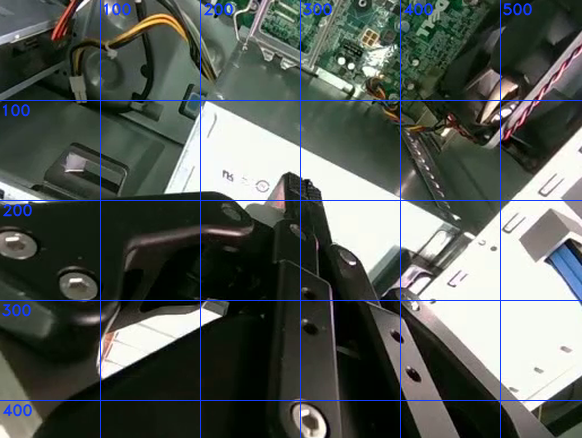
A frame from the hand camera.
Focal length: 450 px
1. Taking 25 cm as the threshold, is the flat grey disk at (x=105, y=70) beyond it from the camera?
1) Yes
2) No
1) Yes
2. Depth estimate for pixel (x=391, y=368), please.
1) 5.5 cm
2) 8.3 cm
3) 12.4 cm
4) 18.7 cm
2) 8.3 cm
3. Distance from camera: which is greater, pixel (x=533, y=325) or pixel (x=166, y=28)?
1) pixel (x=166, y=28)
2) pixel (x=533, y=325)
2) pixel (x=533, y=325)
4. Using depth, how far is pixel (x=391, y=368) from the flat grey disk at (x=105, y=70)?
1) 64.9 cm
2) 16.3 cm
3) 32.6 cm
3) 32.6 cm
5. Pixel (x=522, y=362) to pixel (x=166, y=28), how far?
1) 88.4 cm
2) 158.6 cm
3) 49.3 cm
3) 49.3 cm
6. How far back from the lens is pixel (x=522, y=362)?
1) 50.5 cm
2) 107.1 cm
1) 50.5 cm
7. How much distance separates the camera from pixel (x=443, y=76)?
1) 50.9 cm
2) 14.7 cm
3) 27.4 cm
3) 27.4 cm
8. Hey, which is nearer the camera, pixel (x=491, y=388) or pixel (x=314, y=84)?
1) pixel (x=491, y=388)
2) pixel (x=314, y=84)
1) pixel (x=491, y=388)
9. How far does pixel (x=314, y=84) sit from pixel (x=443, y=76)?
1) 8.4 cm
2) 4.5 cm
1) 8.4 cm
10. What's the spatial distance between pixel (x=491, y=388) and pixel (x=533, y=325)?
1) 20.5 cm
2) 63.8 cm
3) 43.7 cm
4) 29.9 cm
3) 43.7 cm
